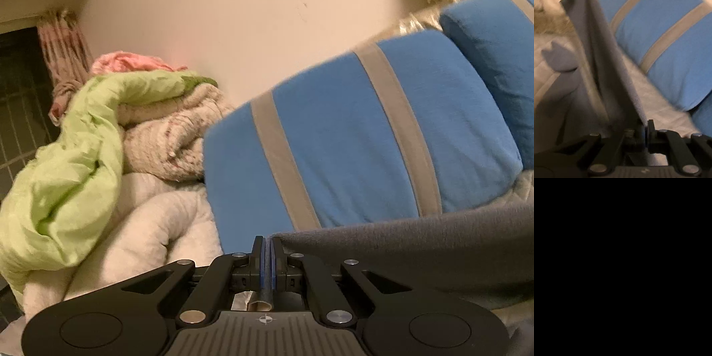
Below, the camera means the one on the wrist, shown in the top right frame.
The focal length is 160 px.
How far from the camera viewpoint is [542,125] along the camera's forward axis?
0.687 ft

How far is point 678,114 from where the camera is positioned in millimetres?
400

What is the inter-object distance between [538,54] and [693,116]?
44.1cm

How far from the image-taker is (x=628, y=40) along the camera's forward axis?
20.56 inches

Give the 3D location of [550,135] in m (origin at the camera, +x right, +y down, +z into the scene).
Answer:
(-0.106, 0.065, 0.201)

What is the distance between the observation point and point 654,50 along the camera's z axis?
1.510ft

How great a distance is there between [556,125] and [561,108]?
3.5 cm

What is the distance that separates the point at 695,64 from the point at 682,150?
0.378m

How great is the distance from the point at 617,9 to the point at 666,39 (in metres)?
0.238

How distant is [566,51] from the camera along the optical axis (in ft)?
1.311

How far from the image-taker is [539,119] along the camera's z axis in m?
0.215

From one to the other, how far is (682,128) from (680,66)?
16.9 cm

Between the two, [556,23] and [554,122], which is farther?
[556,23]

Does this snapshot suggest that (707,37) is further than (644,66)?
No

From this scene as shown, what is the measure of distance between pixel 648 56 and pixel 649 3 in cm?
18.9

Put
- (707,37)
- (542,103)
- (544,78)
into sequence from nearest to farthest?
1. (542,103)
2. (544,78)
3. (707,37)

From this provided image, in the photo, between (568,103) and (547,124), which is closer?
(547,124)

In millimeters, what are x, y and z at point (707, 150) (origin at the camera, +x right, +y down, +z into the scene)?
(39, 30, 62)

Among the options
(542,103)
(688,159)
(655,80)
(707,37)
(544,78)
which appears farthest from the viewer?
(655,80)

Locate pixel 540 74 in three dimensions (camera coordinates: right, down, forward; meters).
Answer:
(-0.178, -0.030, 0.303)

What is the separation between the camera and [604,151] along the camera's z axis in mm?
71

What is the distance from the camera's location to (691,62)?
396 mm

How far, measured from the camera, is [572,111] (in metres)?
0.254
